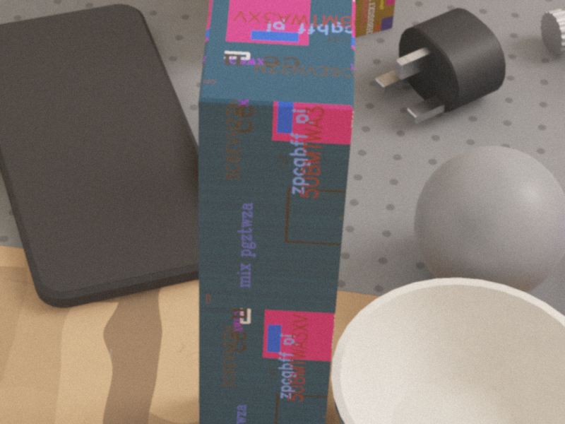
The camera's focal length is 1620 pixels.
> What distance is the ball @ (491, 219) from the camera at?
Maybe 56.6 cm.
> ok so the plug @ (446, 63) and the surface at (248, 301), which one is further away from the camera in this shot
The plug @ (446, 63) is the farther one.
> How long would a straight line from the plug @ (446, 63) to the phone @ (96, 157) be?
roughly 14.6 cm
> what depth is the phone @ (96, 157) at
Close to 64.0 cm.
